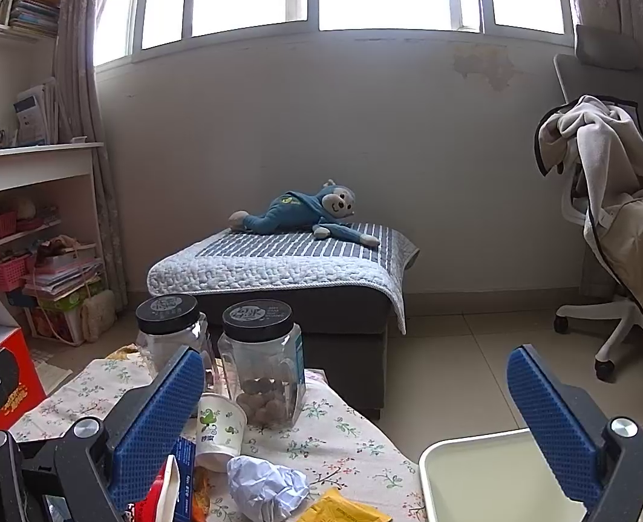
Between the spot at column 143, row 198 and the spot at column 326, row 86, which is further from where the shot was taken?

The spot at column 143, row 198.

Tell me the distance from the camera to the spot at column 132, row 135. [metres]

~1.33 meters.

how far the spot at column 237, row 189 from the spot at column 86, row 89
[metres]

~0.78 meters.

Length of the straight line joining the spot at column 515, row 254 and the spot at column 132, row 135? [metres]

~1.59 meters.

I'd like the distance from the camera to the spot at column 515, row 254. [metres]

~1.28 meters.

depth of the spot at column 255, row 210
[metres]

~1.35 meters.

